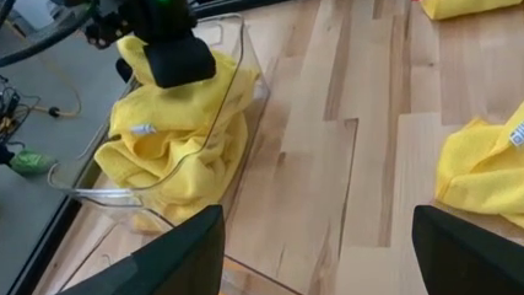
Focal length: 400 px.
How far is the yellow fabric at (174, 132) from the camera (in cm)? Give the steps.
Actual size ≈ 14.8 cm
Opposite edges: (111, 120), (245, 146)
Apparent size = sqrt((245 - 111)^2 + (146 - 120)^2) = 136 px
Depth = focal length * actual size / apparent size = 400 * 14.8 / 136 = 43.5 cm
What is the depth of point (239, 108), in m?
0.46
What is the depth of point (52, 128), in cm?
248.4
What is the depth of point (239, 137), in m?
0.47
